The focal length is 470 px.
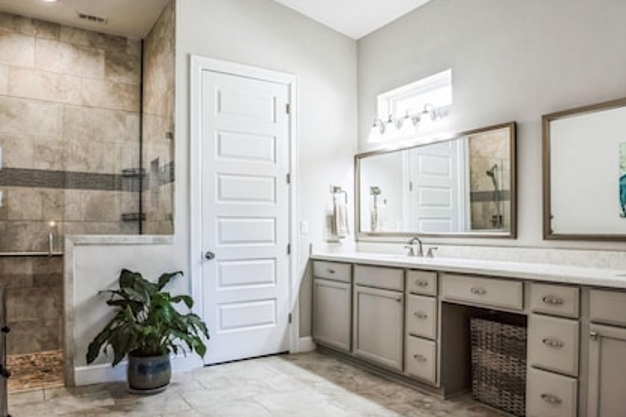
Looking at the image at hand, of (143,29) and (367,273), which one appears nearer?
(367,273)

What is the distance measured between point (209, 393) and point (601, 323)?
2353mm

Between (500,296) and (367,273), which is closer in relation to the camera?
(500,296)

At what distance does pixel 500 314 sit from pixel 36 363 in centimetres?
362

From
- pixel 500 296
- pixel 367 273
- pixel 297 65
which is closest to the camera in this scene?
pixel 500 296

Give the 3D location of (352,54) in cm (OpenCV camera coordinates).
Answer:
(38, -149, 473)

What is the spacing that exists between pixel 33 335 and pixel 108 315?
3.91 feet

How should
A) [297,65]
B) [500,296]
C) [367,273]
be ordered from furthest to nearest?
1. [297,65]
2. [367,273]
3. [500,296]

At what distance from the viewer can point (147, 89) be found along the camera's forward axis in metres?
4.58

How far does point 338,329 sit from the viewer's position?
12.8ft

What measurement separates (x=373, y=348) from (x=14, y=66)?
3.85 m

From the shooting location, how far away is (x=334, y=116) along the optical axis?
4.57 m

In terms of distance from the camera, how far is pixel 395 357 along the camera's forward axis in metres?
3.30

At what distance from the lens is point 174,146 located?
3717 millimetres

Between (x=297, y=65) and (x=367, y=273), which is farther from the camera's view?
(x=297, y=65)

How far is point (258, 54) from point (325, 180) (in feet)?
4.07

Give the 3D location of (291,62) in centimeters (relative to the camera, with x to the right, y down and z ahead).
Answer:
(-19, -129, 432)

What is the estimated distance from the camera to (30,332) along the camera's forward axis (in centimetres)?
404

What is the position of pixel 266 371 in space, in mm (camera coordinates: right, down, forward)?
(-362, 1274, 3620)

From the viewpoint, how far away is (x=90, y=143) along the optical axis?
4038 millimetres

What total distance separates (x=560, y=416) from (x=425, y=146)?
2251 mm

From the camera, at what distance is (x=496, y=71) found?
3.46 meters

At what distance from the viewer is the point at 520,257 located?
3181mm
